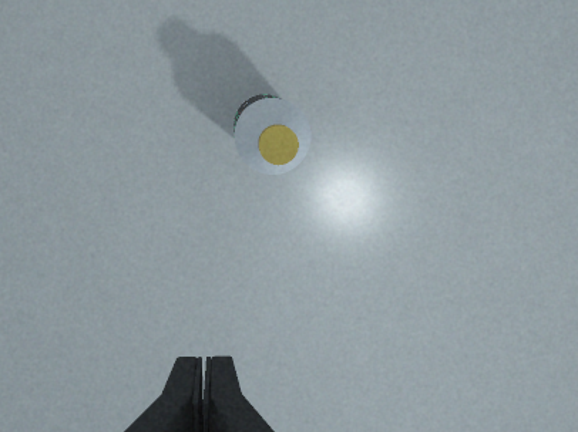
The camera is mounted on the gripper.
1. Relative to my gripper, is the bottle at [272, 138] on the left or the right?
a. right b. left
a
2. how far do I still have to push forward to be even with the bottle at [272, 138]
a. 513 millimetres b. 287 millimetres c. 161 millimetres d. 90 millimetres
b
